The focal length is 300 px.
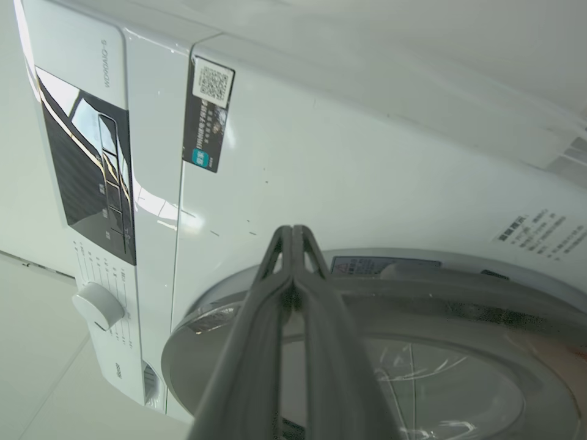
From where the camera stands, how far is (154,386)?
42.2 cm

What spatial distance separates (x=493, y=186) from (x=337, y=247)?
4.10 inches

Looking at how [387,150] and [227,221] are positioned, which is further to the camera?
[227,221]

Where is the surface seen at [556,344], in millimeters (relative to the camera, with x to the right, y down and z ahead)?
(174, 83, 196)

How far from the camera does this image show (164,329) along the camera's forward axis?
33.2 centimetres

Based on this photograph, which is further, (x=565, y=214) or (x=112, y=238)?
(x=112, y=238)

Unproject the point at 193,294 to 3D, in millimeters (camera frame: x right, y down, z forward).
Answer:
(-95, 70, 284)

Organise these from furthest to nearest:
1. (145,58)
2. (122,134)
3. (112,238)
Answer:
1. (112,238)
2. (122,134)
3. (145,58)

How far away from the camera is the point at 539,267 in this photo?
0.205 m

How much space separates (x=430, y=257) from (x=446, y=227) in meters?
0.027

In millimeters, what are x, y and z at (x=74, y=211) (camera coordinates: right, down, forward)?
(-200, -8, 269)

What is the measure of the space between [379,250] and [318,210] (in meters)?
0.054

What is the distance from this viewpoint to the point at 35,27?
0.182 meters

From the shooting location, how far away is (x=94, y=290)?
32.2cm

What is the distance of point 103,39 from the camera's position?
0.173m

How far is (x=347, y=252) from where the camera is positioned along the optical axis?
0.733 ft

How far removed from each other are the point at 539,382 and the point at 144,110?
1.134ft

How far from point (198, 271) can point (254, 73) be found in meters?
0.171

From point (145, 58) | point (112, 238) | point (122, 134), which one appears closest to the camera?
point (145, 58)

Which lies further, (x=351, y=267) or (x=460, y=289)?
(x=351, y=267)

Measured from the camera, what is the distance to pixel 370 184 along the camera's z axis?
19.0 centimetres

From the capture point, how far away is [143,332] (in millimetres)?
345

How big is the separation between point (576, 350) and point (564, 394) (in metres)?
0.061
